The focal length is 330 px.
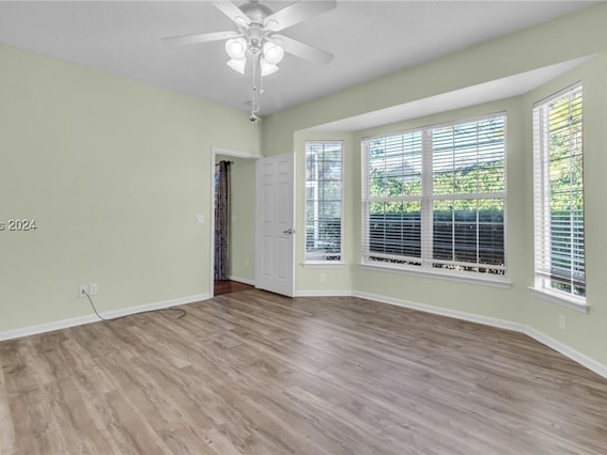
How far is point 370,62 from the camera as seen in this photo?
355 cm

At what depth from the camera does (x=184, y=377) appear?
242 centimetres

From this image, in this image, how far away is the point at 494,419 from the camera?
6.49ft

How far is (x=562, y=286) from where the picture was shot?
10.2 ft

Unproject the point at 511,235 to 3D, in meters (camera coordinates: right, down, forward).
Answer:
(2.23, 0.09, 3.61)

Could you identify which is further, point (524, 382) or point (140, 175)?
point (140, 175)

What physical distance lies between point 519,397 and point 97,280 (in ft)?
13.4

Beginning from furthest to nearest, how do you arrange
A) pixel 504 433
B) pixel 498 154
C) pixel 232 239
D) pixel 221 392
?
pixel 232 239
pixel 498 154
pixel 221 392
pixel 504 433

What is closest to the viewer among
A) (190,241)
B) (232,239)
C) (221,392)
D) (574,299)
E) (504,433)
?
(504,433)

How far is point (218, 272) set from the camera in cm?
630

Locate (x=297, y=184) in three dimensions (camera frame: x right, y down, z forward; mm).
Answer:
(-96, -658, 5019)

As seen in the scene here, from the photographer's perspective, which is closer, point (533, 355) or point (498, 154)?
point (533, 355)

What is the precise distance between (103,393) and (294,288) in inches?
117

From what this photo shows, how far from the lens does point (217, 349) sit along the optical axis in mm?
2943

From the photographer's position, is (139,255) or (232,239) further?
(232,239)

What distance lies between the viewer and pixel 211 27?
2788mm

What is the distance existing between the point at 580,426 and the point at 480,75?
2.90 m

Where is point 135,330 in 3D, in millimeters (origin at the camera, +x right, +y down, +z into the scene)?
(-1765, 1079, 3406)

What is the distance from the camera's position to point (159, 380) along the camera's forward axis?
2371 millimetres

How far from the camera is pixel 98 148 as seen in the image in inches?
145

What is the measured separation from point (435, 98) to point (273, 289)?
3.42 m

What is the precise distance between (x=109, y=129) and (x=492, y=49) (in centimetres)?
410

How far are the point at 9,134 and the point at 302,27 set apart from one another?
9.72 ft
